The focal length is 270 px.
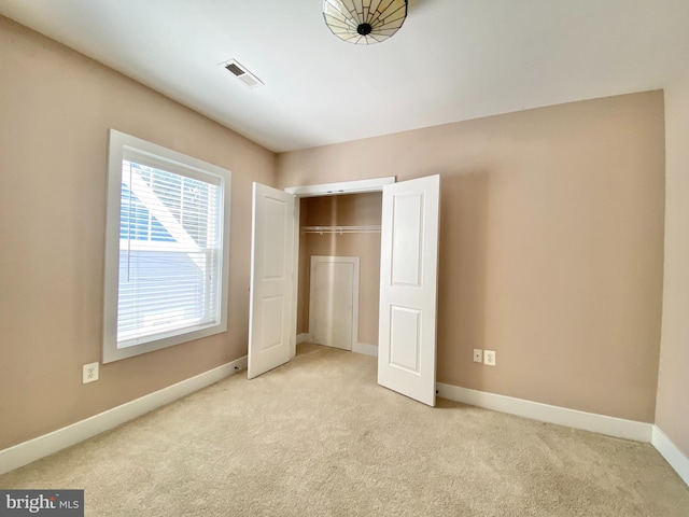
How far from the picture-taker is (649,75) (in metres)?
1.85

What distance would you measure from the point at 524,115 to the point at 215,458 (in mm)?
3457

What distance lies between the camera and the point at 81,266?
185 centimetres

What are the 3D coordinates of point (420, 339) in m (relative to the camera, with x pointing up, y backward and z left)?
(-0.74, -2.48, -0.69)

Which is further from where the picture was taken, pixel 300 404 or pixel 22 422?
pixel 300 404

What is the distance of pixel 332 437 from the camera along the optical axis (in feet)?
6.32

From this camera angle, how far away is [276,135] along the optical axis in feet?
9.87

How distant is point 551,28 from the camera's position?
1511mm

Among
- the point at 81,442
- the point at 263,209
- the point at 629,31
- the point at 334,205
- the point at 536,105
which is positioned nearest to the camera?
the point at 629,31

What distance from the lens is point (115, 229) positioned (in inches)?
78.7

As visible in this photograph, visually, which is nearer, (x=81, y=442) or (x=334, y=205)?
(x=81, y=442)

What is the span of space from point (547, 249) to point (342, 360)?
2.49 metres

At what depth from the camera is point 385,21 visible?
1.38 metres

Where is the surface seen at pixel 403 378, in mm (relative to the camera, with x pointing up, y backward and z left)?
(-1141, -2592, -558)

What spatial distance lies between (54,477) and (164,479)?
1.97ft

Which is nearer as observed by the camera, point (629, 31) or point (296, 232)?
point (629, 31)

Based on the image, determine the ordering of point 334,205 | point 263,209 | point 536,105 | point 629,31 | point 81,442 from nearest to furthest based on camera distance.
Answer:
point 629,31
point 81,442
point 536,105
point 263,209
point 334,205

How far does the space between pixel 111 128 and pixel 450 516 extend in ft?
10.5

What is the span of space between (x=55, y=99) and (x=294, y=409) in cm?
273

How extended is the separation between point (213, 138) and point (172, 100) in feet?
1.43

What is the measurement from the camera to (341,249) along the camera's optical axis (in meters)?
4.01

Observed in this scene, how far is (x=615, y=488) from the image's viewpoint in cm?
155

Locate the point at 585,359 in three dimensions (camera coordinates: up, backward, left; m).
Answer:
(-0.79, -2.13, -1.88)
